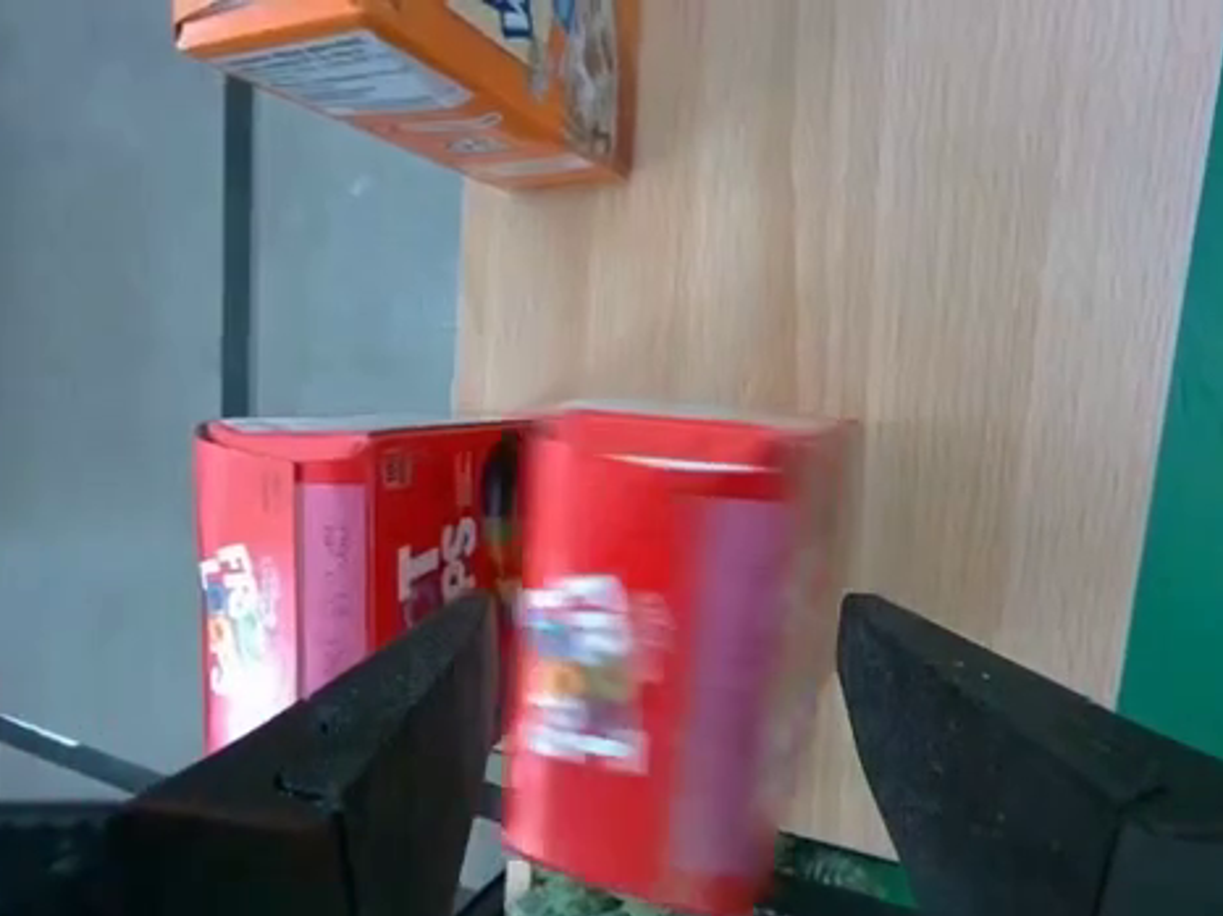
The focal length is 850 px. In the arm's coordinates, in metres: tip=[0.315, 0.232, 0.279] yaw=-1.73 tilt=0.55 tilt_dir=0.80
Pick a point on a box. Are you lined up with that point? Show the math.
Box: pixel (484, 80)
Going straight down, the gripper lands at: (699, 614)
Gap right in the image: about -0.058 m
Gap up in the image: about 0.097 m
Image right, in the arm's axes = (cos(yaw), sin(yaw)) = (cos(-1.73), sin(-1.73)) = (-0.159, -0.987)
Image up, in the arm's axes = (-sin(yaw), cos(yaw)) = (0.987, -0.159)
Move = gap right * image right + gap up * image up = -0.058 * (-0.159, -0.987) + 0.097 * (0.987, -0.159) = (0.105, 0.042) m
Target = tip + move = (0.315, 0.232) + (0.105, 0.042) = (0.420, 0.274) m
Length of the move = sqrt(0.105^2 + 0.042^2) = 0.113 m
Lined up (within 0.02 m)? 0.113 >= 0.02, so no
